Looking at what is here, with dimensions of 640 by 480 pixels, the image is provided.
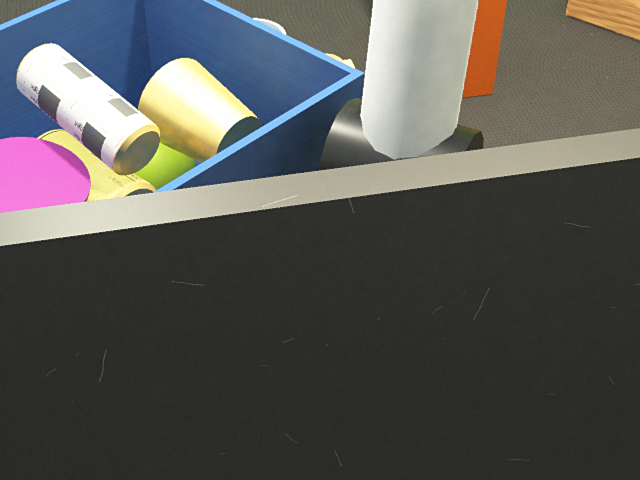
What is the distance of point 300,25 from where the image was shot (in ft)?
9.086

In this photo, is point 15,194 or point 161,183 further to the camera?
point 161,183

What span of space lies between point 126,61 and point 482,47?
4.950 ft

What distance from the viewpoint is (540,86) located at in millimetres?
2557

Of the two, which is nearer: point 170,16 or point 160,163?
point 160,163

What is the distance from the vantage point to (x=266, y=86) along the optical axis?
3.187 ft

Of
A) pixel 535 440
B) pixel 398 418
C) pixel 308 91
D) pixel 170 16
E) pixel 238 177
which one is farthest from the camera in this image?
pixel 170 16

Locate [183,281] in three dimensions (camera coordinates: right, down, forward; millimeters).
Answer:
(-57, 17, 417)

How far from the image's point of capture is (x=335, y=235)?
1.379 ft

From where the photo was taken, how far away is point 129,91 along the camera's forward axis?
1087 mm

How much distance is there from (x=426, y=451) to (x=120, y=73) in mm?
657

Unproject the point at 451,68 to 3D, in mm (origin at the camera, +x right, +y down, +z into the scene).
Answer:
(97, -127, 740)

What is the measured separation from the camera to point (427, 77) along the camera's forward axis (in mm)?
737

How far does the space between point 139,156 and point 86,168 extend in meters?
0.049

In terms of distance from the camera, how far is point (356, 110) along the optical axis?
80.5 cm

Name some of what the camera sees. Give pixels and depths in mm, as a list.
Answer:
- cup [195,110]: 883 mm

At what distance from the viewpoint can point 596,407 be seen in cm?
55.0

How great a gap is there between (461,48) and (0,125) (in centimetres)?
48.0
